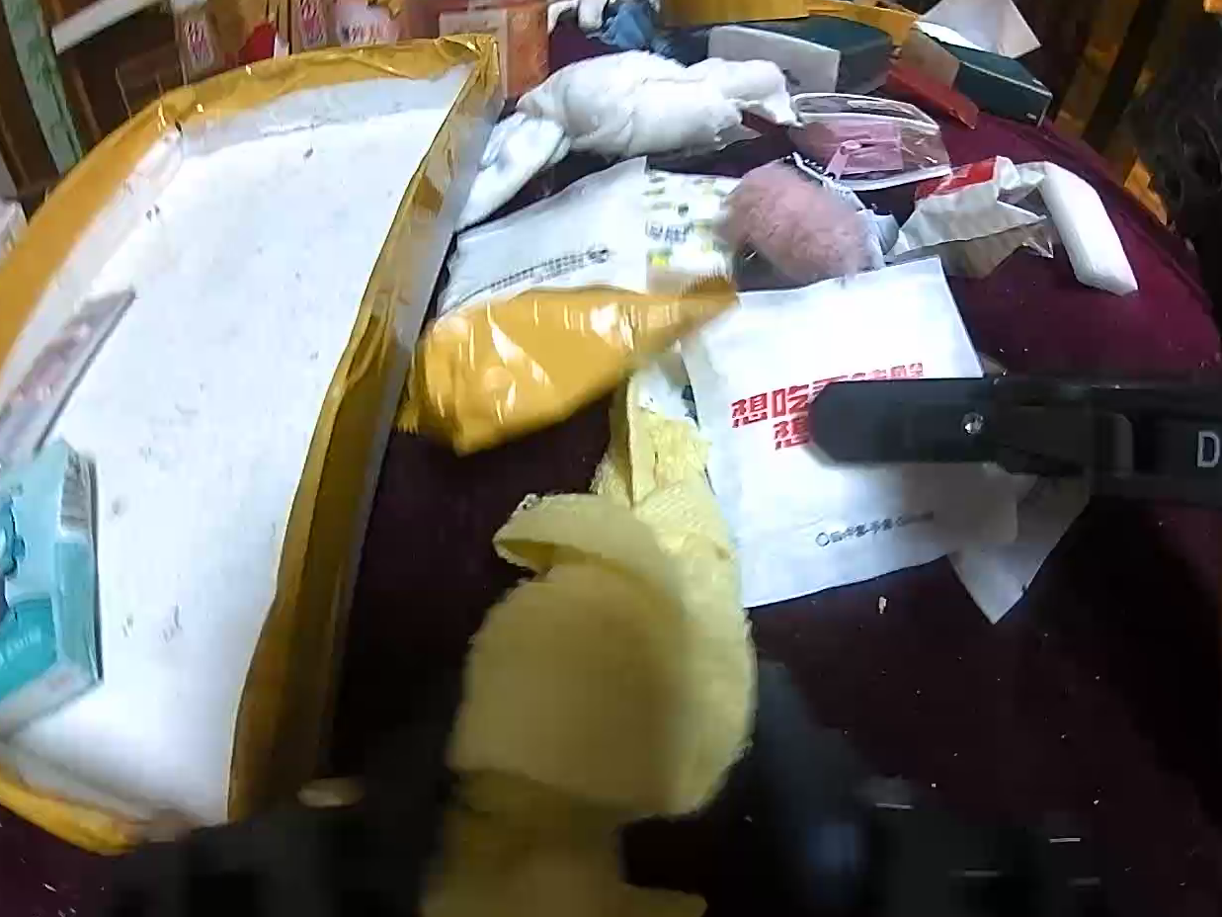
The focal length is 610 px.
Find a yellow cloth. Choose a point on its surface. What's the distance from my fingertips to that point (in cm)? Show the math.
Where the fingertips would meet: pixel (611, 672), depth ≈ 13.1 cm
Yellow cloth: pixel (609, 678), depth ≈ 8.7 cm
Ahead = object depth - fingertip depth = 8.7 - 13.1 = -4.4 cm
Right of the fingertips ≈ 0.0 cm
Down from the fingertips ≈ -1.1 cm
Total distance = √(ahead² + right² + down²) = √((-4.4)² + 0.0² + (-1.1)²) = 4.5 cm
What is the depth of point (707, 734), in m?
0.09
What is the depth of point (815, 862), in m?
0.06
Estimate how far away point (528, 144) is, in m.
0.19
